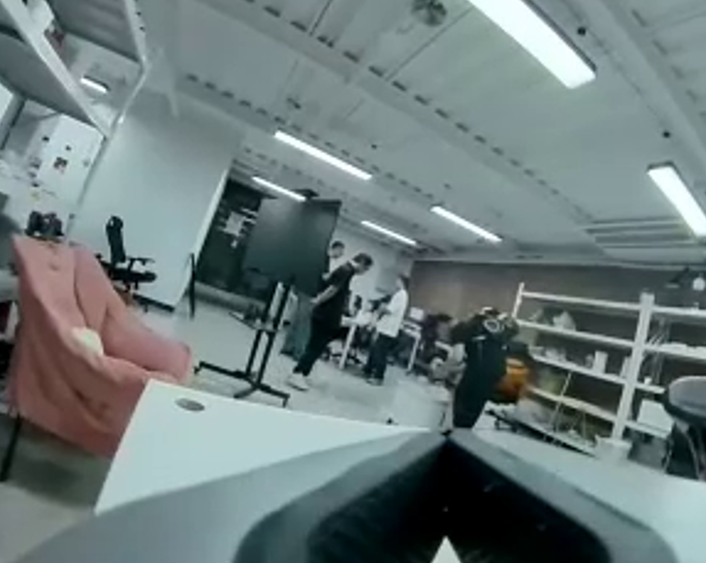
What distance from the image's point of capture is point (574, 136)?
257.1 centimetres

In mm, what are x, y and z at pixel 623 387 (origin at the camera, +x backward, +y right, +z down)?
(-3422, 3015, 1295)

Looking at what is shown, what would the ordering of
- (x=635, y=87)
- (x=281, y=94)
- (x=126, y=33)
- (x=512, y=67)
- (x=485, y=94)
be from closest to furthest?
1. (x=126, y=33)
2. (x=635, y=87)
3. (x=512, y=67)
4. (x=485, y=94)
5. (x=281, y=94)

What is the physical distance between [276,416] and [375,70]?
112.30 inches

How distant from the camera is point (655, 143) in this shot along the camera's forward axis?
2138 millimetres

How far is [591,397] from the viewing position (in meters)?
3.746

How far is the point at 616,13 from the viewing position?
3.949ft

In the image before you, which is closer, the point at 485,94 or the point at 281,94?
the point at 485,94

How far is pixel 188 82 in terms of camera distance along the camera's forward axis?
158.59 inches

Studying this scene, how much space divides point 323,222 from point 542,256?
3324 mm

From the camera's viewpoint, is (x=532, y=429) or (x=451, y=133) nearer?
(x=451, y=133)

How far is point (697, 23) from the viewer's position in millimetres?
1091

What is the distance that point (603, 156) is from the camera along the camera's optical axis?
2636mm

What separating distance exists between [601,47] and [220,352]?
432.9 cm

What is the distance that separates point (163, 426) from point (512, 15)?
1943 mm

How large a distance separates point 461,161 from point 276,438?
12.221 ft

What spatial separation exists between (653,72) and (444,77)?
157.2 cm

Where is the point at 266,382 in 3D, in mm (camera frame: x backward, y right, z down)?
(-3558, -836, 960)

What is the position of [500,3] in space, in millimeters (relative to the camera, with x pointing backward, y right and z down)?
(-1304, 610, -1266)

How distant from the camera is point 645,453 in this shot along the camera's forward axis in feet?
9.635

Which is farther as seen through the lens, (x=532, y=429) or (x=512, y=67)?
(x=532, y=429)

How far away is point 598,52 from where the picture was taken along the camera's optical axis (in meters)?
1.645

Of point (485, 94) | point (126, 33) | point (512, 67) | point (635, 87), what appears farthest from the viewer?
point (485, 94)
